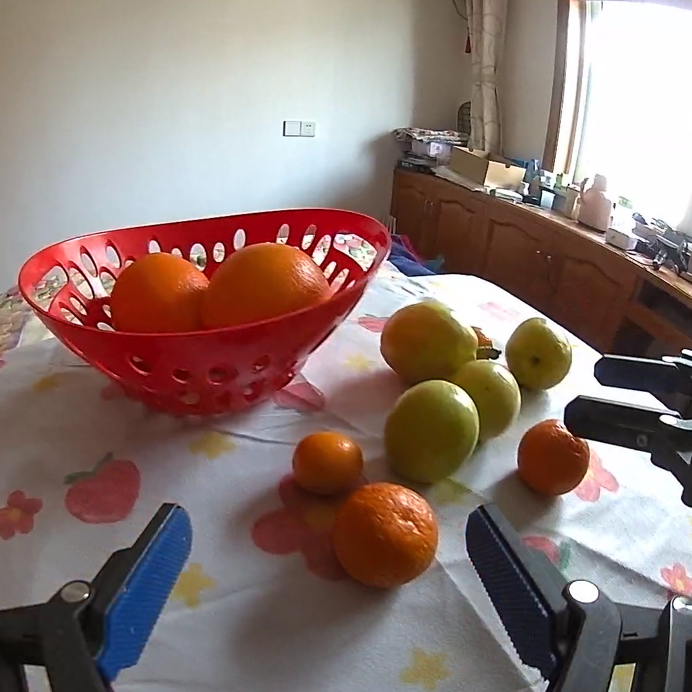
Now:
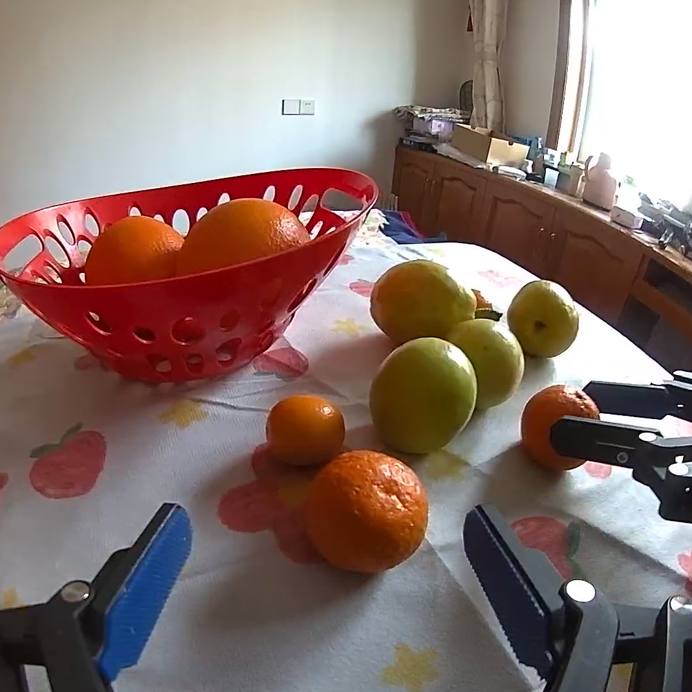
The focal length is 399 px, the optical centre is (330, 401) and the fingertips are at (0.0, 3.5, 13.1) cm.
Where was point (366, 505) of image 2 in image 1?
[388, 530]
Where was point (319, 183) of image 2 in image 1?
[332, 225]
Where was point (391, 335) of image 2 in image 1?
[400, 373]
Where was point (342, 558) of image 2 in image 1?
[365, 575]
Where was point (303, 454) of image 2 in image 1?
[326, 484]
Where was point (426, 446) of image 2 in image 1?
[434, 475]
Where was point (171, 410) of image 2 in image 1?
[200, 441]
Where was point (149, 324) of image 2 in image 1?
[187, 367]
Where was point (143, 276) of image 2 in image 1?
[175, 319]
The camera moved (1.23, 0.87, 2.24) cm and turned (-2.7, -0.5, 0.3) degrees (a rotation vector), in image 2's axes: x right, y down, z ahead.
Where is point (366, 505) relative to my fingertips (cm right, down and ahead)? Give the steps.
Same point in image 1: (388, 530)
Lens distortion: too large to triangulate
Depth by eye ~ 12.6 cm
Right of the camera = (x - centre x) * depth / focal length = (366 - 330) * 12.6 / 399 = 1.1 cm
Down from the camera = (y - centre y) * depth / focal length = (505 - 401) * 12.6 / 399 = 3.3 cm
From the fingertips = (right, down, depth) - fingertips = (1.1, 3.3, 12.6) - (0.0, 3.5, 13.1) = (1.1, -0.2, -0.5) cm
Between the fingers? yes
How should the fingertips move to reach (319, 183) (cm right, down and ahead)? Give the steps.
Same point in image 1: (332, 225)
Lens distortion: too large to triangulate
Depth by eye ~ 27.1 cm
Right of the camera ~ -0.8 cm
Down from the camera ~ -16.6 cm
From the fingertips = (right, down, depth) - fingertips = (-0.8, -16.6, 27.1) - (0.0, 3.5, 13.1) = (-0.8, -20.1, 14.0) cm
Between the fingers? no
